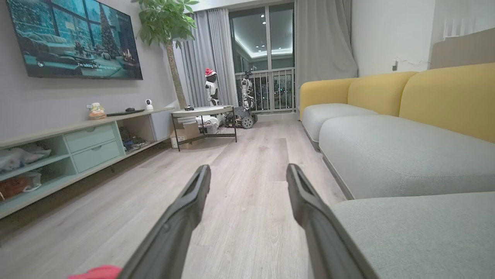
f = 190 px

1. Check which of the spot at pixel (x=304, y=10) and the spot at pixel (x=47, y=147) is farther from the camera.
spot at pixel (x=304, y=10)
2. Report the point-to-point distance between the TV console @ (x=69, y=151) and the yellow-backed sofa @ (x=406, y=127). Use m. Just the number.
2.13
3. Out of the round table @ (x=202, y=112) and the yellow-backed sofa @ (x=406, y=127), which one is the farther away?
round table
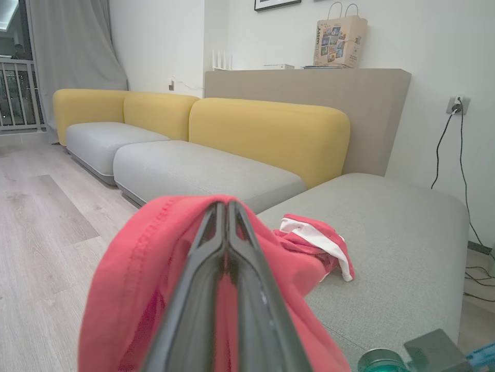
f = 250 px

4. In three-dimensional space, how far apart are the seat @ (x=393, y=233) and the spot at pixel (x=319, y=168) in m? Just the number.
0.63
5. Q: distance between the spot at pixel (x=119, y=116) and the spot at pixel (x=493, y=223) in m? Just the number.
3.12
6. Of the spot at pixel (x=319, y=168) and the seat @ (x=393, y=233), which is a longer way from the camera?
spot at pixel (x=319, y=168)
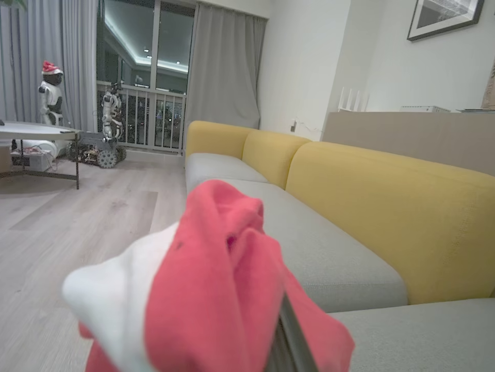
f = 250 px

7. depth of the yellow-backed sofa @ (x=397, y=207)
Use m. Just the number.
0.91
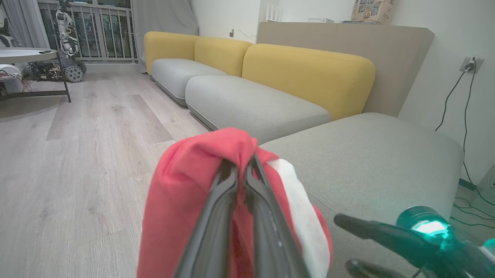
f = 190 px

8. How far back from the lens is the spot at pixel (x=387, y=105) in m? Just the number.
1.23
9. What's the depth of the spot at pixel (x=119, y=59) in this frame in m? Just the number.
3.20
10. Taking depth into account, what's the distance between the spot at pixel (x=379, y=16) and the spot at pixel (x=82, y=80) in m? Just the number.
3.32
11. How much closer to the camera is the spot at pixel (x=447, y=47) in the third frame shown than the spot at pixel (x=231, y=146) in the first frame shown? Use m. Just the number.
0.86
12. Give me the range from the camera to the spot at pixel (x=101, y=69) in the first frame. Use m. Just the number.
1.84
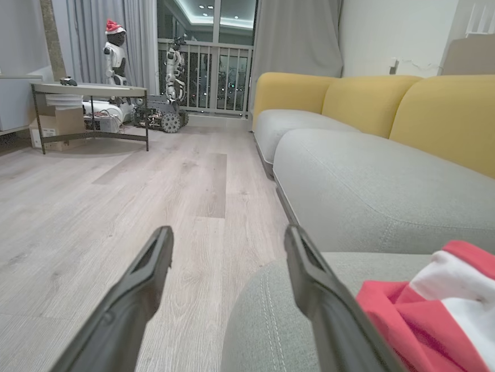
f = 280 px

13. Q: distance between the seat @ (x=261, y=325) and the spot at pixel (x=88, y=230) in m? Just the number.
0.97
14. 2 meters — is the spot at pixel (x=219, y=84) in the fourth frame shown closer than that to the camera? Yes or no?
yes
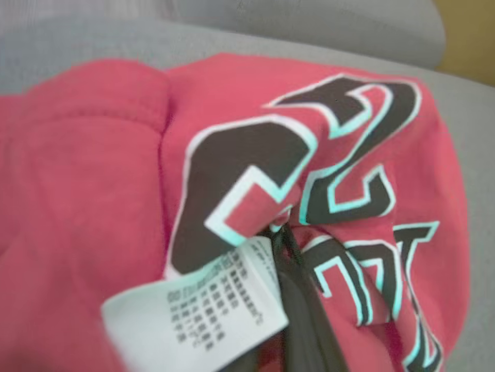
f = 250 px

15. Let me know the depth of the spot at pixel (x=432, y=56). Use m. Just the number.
0.58
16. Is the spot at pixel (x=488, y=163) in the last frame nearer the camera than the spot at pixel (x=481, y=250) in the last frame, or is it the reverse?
spot at pixel (x=481, y=250) in the last frame
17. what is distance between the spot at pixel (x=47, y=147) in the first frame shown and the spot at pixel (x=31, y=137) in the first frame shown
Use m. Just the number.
0.21
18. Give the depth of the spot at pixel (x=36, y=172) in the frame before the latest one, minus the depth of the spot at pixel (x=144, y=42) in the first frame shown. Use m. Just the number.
-0.98
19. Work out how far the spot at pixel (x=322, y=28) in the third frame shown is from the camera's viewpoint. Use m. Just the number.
2.18
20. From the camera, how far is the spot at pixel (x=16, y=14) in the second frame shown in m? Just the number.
2.60
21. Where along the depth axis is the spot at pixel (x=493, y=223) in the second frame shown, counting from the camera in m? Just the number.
1.30
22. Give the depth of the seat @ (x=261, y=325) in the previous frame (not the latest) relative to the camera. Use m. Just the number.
0.29
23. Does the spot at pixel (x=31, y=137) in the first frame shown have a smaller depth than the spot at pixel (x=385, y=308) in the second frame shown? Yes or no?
no
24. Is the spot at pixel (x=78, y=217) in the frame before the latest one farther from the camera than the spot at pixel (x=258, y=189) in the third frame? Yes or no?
no
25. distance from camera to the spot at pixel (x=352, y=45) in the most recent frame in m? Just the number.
0.47
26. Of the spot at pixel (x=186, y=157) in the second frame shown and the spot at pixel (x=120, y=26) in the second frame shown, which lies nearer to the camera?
spot at pixel (x=186, y=157) in the second frame shown
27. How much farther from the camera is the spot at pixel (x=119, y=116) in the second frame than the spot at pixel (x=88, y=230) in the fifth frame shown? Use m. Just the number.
1.61
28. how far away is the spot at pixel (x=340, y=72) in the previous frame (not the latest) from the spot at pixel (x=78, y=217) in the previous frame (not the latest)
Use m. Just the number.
3.10
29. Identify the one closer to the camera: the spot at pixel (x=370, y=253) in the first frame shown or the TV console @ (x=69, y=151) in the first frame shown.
spot at pixel (x=370, y=253) in the first frame shown
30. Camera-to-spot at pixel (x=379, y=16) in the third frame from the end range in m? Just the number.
1.30
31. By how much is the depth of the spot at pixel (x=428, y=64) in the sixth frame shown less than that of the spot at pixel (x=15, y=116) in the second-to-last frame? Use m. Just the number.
1.19
